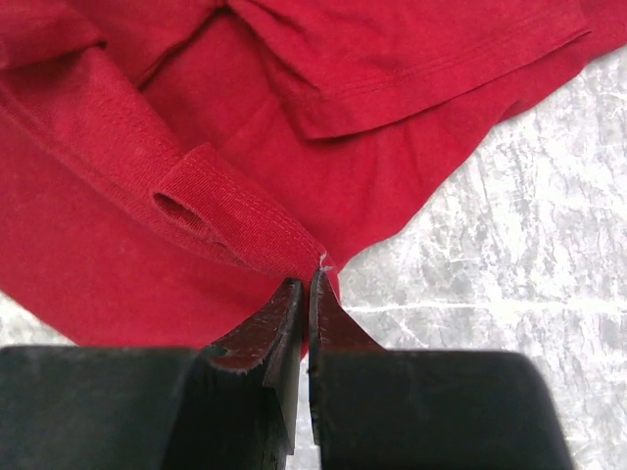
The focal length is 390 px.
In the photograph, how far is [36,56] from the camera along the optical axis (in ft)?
0.423

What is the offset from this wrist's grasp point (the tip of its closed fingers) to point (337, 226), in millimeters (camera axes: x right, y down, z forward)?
(15, -22, 68)

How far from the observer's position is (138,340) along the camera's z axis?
0.707ft

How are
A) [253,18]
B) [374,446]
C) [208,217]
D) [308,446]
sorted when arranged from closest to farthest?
1. [374,446]
2. [308,446]
3. [208,217]
4. [253,18]

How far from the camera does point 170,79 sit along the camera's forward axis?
0.660ft

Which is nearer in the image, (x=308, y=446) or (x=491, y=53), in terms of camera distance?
(x=308, y=446)

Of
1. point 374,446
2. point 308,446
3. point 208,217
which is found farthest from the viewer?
point 208,217

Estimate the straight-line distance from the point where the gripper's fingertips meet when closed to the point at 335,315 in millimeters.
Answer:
52

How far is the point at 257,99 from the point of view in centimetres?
21.1

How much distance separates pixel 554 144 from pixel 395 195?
0.123 m

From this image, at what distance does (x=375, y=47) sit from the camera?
211 millimetres

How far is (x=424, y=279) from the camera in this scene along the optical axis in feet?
0.838

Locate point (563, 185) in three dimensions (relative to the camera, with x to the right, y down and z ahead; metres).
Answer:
(0.165, -0.032, 0.260)

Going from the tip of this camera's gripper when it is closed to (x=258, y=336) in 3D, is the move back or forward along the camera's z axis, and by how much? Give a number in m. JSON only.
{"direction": "back", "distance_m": 0.064}

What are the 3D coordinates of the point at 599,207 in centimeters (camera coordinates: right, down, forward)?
(19.5, -1.8, 26.8)

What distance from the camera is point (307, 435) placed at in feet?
0.207

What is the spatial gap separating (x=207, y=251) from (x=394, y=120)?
13.0cm

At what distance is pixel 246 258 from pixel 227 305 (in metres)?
0.089

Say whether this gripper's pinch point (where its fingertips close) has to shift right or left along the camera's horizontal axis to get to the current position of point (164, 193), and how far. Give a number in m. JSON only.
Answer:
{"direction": "left", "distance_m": 0.046}

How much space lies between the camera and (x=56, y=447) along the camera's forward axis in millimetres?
29

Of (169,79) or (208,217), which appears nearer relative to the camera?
(208,217)

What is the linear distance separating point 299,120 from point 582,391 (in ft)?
0.967

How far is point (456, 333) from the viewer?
0.267 metres

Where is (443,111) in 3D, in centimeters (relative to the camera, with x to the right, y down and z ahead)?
(7.0, -7.0, 22.1)

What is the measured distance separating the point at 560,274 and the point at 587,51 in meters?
0.146

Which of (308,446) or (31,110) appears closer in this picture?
(308,446)

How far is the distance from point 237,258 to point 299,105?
104 millimetres
